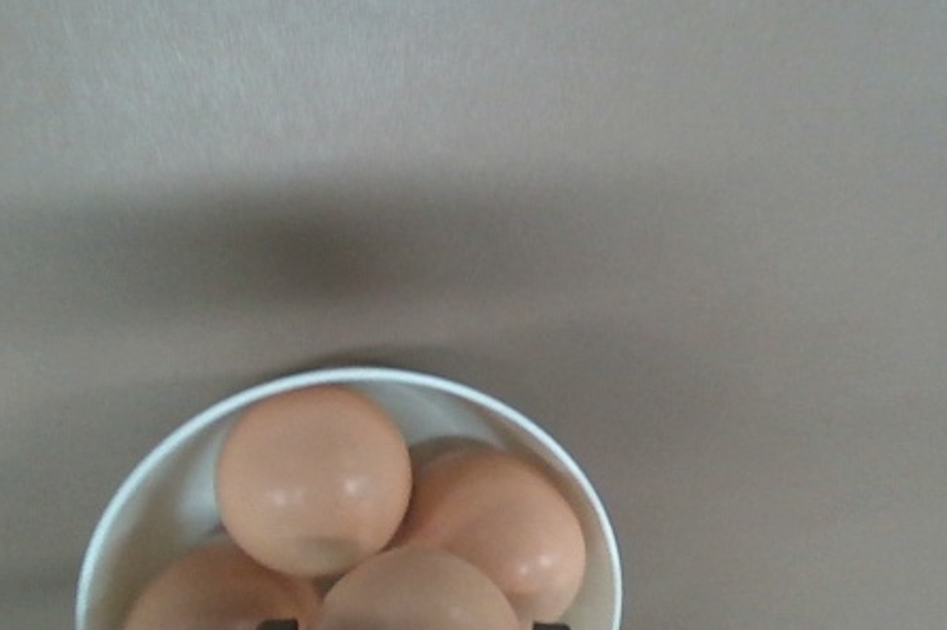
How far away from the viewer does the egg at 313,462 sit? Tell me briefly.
The egg at 313,462 has a depth from the camera of 16 cm.
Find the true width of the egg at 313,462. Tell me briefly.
The egg at 313,462 is approximately 4 cm in width.
